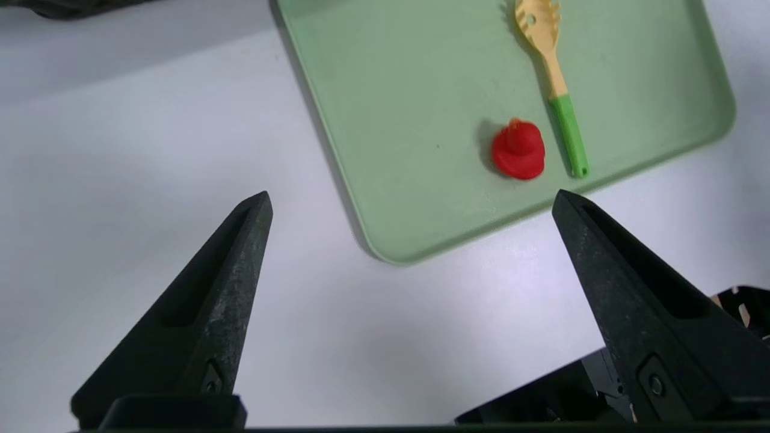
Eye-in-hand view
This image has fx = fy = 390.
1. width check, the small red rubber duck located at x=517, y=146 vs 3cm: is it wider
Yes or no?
yes
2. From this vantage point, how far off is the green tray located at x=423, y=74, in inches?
13.3
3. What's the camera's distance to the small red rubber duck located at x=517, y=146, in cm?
31.3
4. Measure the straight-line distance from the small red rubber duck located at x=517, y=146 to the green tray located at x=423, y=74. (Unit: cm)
10.3
